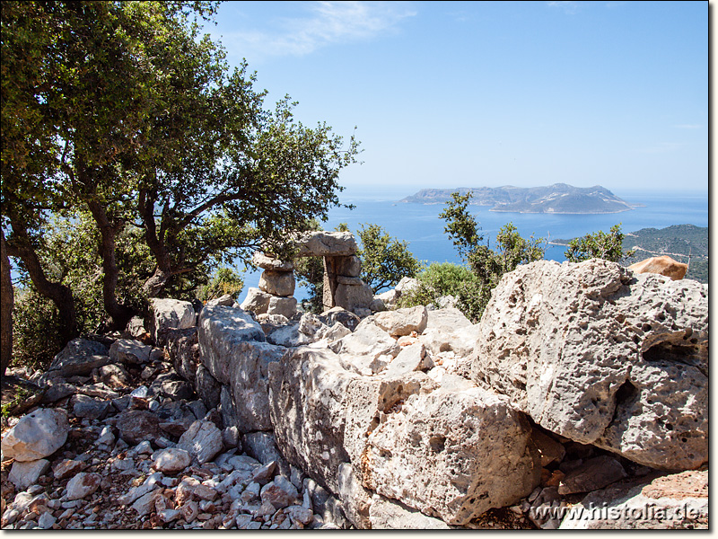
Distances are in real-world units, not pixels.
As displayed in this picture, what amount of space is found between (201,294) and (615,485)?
14.7m

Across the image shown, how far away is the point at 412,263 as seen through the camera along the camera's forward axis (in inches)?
1036

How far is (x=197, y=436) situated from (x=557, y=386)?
4.41m

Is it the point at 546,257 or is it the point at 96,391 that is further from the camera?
the point at 546,257

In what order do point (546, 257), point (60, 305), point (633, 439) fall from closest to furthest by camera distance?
point (633, 439), point (60, 305), point (546, 257)

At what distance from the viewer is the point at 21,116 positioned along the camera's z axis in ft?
15.3

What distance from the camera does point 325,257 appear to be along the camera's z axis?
21.7 meters

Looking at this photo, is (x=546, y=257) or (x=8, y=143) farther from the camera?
(x=546, y=257)

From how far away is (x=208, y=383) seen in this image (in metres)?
7.01

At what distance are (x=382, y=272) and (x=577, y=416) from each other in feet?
75.6

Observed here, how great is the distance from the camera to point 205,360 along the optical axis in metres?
7.29

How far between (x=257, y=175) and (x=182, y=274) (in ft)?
13.6

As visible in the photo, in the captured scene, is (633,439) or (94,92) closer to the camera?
(633,439)

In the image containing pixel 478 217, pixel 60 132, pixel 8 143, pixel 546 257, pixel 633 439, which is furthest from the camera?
pixel 478 217

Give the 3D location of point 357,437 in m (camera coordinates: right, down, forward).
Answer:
(-0.01, 1.63, 4.48)

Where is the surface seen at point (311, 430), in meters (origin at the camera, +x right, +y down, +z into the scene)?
(-0.52, 1.78, 5.07)

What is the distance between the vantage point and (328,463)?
4879 millimetres

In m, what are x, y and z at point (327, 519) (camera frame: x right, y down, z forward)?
(-0.32, 2.55, 4.68)

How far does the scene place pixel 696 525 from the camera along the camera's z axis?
281 centimetres

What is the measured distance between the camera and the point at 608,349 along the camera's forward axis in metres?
3.19

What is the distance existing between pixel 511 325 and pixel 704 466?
5.24 feet

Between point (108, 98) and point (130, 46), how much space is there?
0.67 metres

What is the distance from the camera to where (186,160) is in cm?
970
